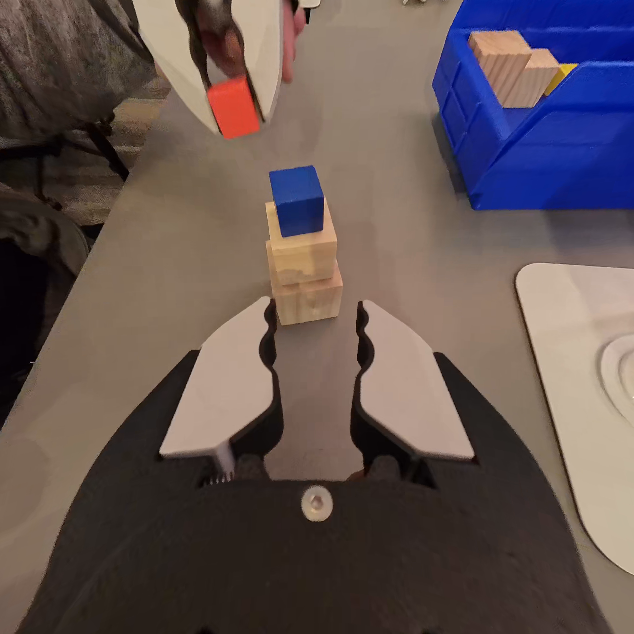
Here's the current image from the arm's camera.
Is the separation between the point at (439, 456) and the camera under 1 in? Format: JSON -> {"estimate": false}
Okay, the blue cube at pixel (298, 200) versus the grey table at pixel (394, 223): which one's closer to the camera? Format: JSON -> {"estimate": "blue cube"}
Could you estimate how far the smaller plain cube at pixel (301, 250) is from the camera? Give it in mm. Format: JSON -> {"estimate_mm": 155}
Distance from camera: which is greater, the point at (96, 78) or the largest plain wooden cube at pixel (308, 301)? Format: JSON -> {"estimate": "point at (96, 78)"}
